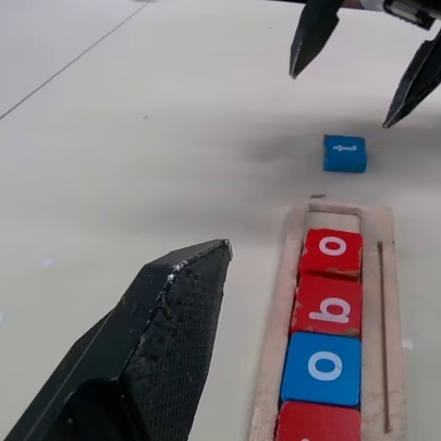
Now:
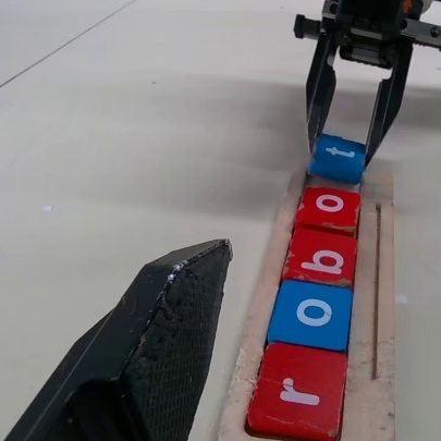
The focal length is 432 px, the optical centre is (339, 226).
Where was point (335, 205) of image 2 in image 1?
[338, 247]
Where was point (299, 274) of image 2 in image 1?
[308, 326]
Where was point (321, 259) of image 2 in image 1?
[328, 308]
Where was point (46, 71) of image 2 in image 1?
[36, 107]
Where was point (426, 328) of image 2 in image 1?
[433, 374]
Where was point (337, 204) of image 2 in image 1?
[339, 246]
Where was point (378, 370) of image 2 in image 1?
[390, 423]
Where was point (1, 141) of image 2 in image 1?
out of view
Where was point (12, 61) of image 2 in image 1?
[1, 97]
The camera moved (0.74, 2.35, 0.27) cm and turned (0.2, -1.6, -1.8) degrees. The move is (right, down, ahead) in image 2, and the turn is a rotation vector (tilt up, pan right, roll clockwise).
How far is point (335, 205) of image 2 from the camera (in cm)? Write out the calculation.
In image 1: (338, 247)
Lens distortion: small
Corrected for the turn = (338, 247) rotated by (-0.2, 1.6, 1.8) degrees = (349, 249)
Disparity in y = 249 - 205 = 44 px
Pixels from centre = 249 - 226 = 23 px
Depth = (focal length · move down - pixels from centre · move ahead) / disparity = (432 · 2.35 - 23 · 0.27) / 44 = (1015.2 - 6.21) / 44 = 1008.99 / 44 = 22.9 cm
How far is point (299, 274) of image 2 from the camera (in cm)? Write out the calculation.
In image 1: (308, 326)
Lens distortion: small
Corrected for the turn = (308, 326) rotated by (-0.2, 1.6, 1.8) degrees = (317, 327)
Disparity in y = 327 - 274 = 53 px
Pixels from centre = 327 - 226 = 101 px
Depth = (focal length · move down - pixels from centre · move ahead) / disparity = (432 · 2.35 - 101 · 0.27) / 53 = (1015.2 - 27.27) / 53 = 987.93 / 53 = 18.6 cm
